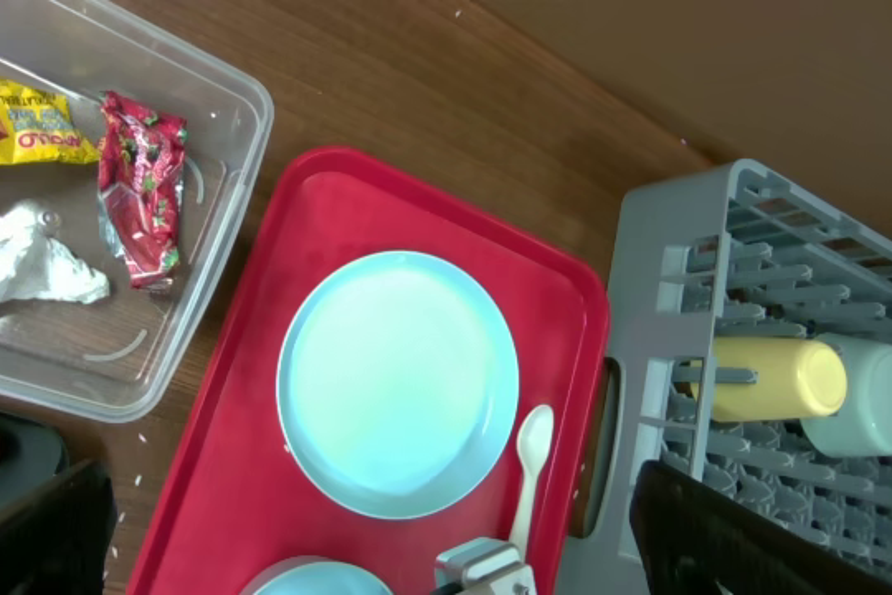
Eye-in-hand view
remaining gripper advance to the red wrapper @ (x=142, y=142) (centimetres): 26.7
the red wrapper offset from gripper (L/R) (centimetres): 14.4 left
forward reach from the fingertips to the white tissue wad (centimetres): 20.6
fingertips to the white spoon along approach axis (centimetres): 26.4
fingers to the pale blue plate @ (x=397, y=366) forward along the gripper's axis (centimetres): 26.1
L/R offset from the gripper to the pale blue plate @ (x=397, y=366) (centimetres): 1.5 right
vertical aim offset for the red wrapper, gripper frame (centimetres): 1.4 up
the white spoon lateral side relative to the gripper: right
